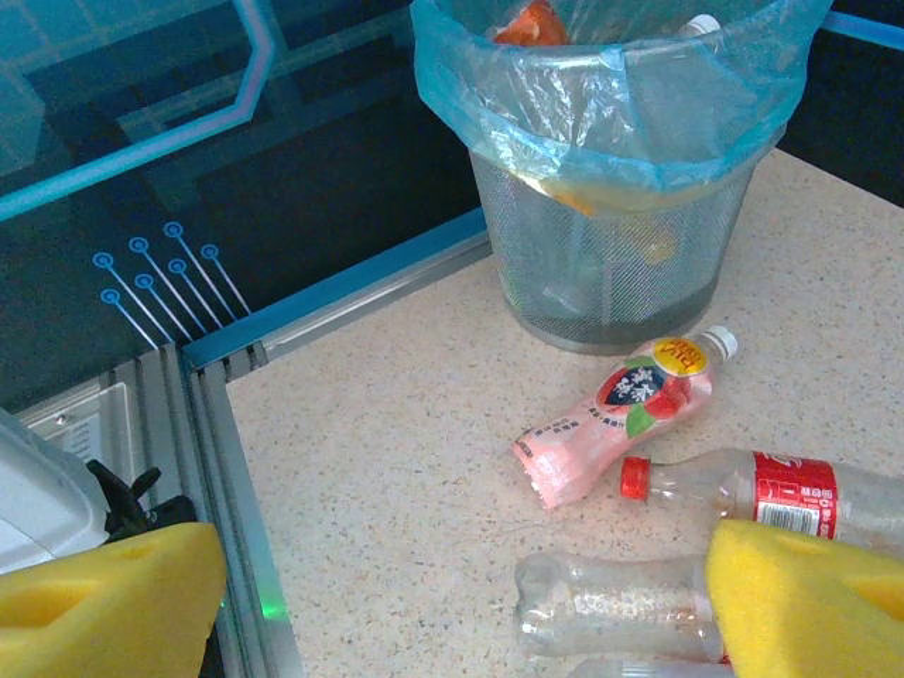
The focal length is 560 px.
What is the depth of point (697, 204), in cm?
37.2
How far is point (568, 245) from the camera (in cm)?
42.3
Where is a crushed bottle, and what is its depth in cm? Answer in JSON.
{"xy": [622, 601], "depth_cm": 35.3}
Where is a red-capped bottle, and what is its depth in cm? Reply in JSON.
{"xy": [763, 488], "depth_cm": 34.9}
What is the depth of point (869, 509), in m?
0.34
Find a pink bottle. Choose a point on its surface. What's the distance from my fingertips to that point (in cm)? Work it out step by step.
Where the fingertips would meet: at (462, 550), depth ≈ 9.3 cm
Pink bottle: at (608, 424), depth ≈ 40.2 cm
Ahead = object depth - fingertip depth = 40.2 - 9.3 = 30.9 cm
Right of the fingertips ≈ 11.1 cm
Down from the fingertips ≈ 2.3 cm
Distance = sqrt(ahead^2 + right^2 + down^2) = sqrt(30.9^2 + 11.1^2 + 2.3^2) = 32.9 cm
